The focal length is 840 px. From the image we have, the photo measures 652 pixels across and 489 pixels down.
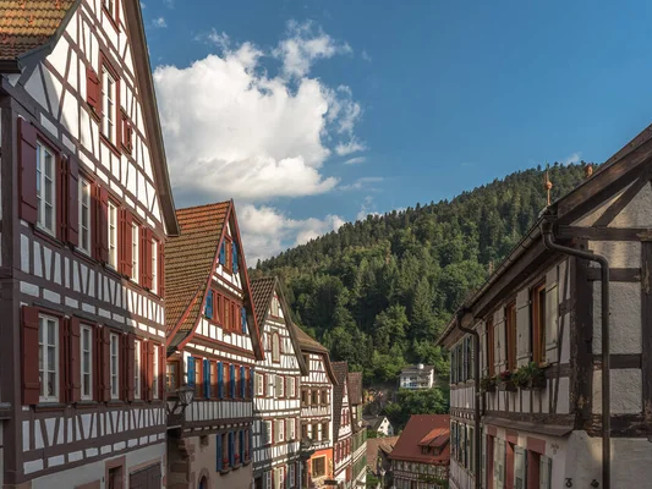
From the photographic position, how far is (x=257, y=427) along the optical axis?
106 ft

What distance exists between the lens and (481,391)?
1718 centimetres

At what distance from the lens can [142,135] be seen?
716 inches

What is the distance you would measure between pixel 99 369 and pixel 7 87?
18.5 feet

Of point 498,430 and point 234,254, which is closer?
point 498,430

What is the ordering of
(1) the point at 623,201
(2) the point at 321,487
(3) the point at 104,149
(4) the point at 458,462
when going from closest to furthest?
(1) the point at 623,201 → (3) the point at 104,149 → (4) the point at 458,462 → (2) the point at 321,487

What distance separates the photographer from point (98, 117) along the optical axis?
1466 centimetres

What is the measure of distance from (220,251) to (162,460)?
7.97 m

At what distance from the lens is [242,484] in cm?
2853

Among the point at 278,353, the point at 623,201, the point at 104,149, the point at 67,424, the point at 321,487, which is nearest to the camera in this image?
the point at 623,201

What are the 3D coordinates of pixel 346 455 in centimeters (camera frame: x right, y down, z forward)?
(135, 1372, 5449)

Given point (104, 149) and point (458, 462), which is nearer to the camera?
point (104, 149)

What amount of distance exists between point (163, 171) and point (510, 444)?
995 centimetres

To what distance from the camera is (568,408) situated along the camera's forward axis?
997cm

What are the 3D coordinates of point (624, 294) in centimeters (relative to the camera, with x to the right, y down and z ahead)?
(349, 58, 975)

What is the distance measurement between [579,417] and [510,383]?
3170mm

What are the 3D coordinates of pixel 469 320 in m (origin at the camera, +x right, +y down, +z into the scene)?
(3.26, 1.74, 19.03)

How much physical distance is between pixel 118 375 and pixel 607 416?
31.1 ft

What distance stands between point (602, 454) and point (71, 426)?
7.80 m

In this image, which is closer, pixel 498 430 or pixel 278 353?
pixel 498 430

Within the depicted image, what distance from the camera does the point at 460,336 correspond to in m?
23.2

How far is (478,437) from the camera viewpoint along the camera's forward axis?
18.1 meters

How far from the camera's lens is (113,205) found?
15.8m
